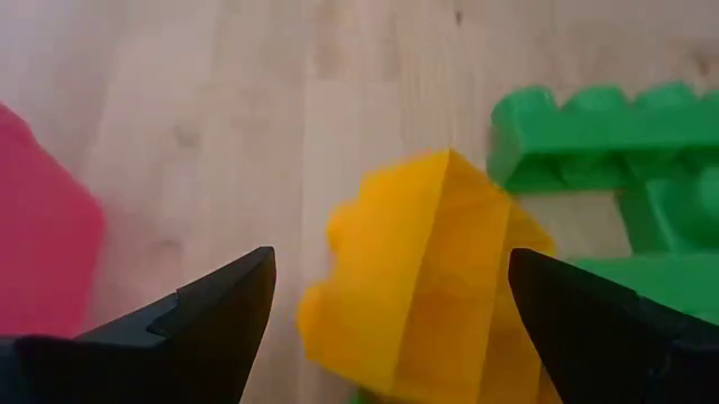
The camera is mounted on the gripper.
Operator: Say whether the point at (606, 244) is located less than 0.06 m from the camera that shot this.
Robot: no
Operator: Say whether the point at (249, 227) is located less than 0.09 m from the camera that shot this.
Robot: no
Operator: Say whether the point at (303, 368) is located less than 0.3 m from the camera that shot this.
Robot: yes
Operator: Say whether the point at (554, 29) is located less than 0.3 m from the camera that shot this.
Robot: yes
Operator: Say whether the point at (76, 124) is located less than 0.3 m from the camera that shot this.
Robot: yes
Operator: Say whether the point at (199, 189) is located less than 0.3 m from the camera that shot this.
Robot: yes
